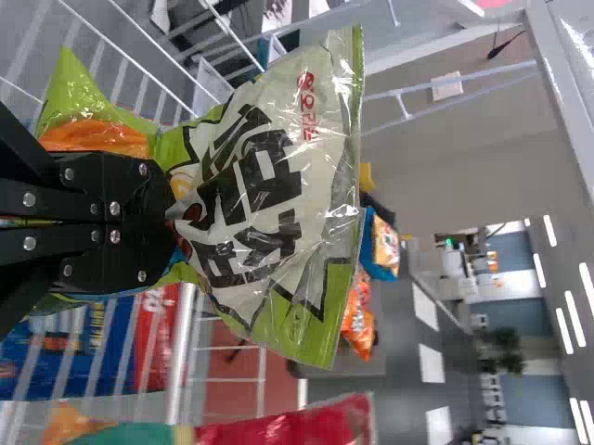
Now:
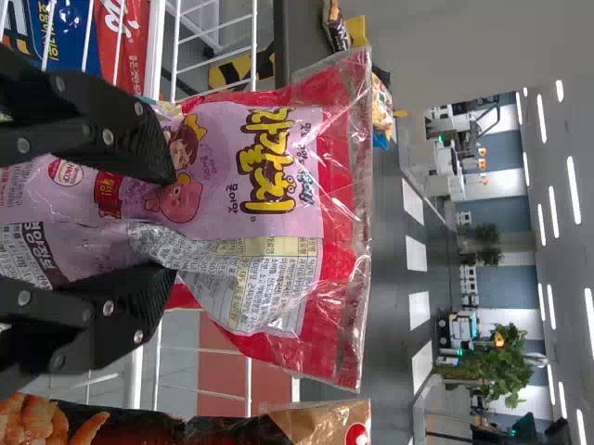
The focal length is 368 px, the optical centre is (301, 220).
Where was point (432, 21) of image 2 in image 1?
[431, 168]
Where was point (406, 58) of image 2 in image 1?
[409, 195]
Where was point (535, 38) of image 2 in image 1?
[526, 182]
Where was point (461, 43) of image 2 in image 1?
[459, 184]
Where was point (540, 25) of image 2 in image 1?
[530, 173]
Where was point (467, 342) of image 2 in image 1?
out of view
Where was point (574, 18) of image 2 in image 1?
[559, 169]
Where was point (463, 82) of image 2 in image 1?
[464, 214]
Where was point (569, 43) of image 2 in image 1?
[559, 186]
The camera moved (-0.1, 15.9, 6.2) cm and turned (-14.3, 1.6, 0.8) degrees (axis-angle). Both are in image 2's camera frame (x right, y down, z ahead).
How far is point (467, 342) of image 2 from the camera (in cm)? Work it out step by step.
In image 1: out of view, so can't triangulate
Depth by eye ≈ 649.1 cm
